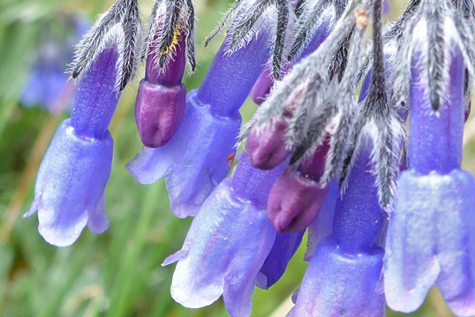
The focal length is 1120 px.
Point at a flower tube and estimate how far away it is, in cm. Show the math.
Position in the image: (437, 206)
Endpoints: (453, 49), (453, 312)
Span in pixels = 312 - 49 = 263 px
True span ≈ 1.6 cm
Distance from the camera = focal length · true span / span in pixels = 1120 · 1.6 / 263 = 6.8 cm
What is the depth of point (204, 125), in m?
0.078
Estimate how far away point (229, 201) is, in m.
0.072
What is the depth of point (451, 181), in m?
0.068
